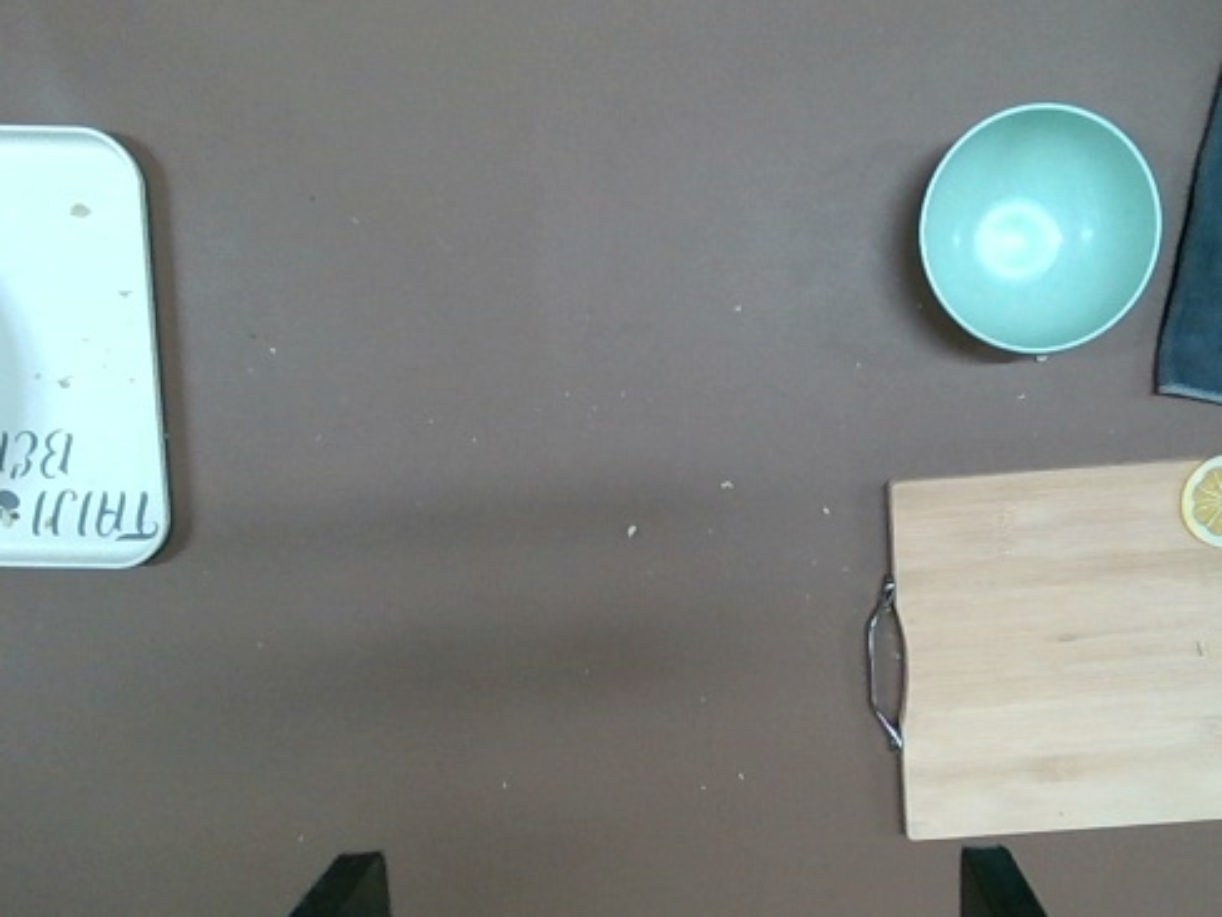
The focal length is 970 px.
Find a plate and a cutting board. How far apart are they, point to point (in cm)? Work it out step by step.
Plate: at (48, 402), depth ≈ 59.4 cm
Cutting board: at (1090, 652), depth ≈ 61.0 cm
Offset in the image plane ≈ 66.7 cm
Depth offset = 61.0 - 59.4 = 1.6 cm
Total distance = sqrt(offset in the image plane^2 + depth offset^2) = sqrt(66.7^2 + 1.6^2) = 66.7 cm
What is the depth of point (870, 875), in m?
0.646
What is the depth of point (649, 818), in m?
0.641
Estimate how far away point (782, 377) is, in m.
0.594
